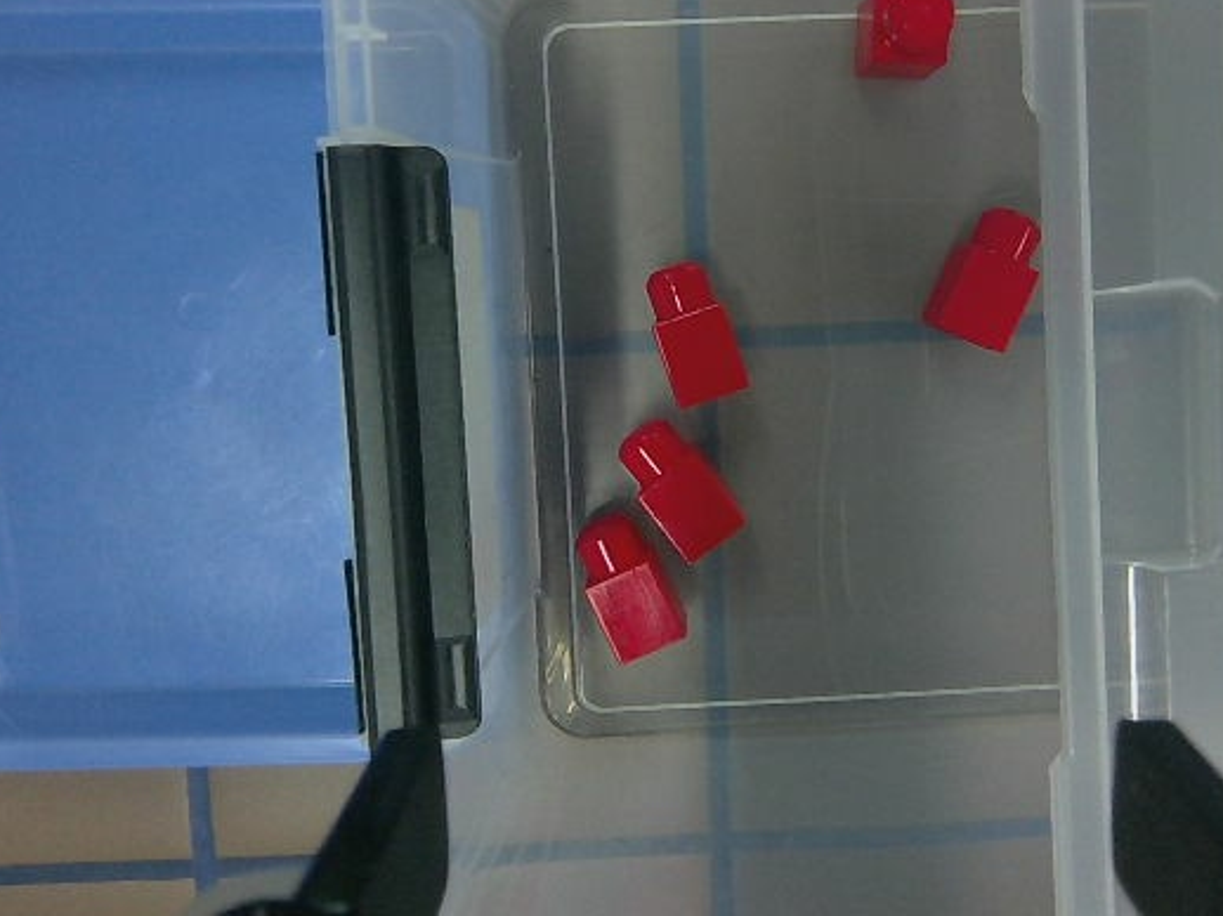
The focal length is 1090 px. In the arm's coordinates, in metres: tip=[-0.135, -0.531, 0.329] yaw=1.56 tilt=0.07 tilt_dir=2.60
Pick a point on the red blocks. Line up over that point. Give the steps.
Red blocks: pixel (681, 487)
Spot straight below the gripper: (697, 449)
Error right in the image ≈ -0.008 m
Error up in the image ≈ -0.015 m
Image right, in the arm's axes = (cos(yaw), sin(yaw)) = (cos(1.56), sin(1.56)) = (0.011, 1.000)
Image up, in the arm's axes = (-sin(yaw), cos(yaw)) = (-1.000, 0.011)
Move = error right · image right + error up · image up = -0.008 · (0.011, 1.000) + (-0.015) · (-1.000, 0.011) = (0.015, -0.008) m
Target = tip + move = (-0.135, -0.531) + (0.015, -0.008) = (-0.120, -0.539) m
Distance to move = √(0.015² + (-0.008)²) = 0.017 m
Lined up before the move (within 0.02 m)? 0.017 < 0.02, so yes
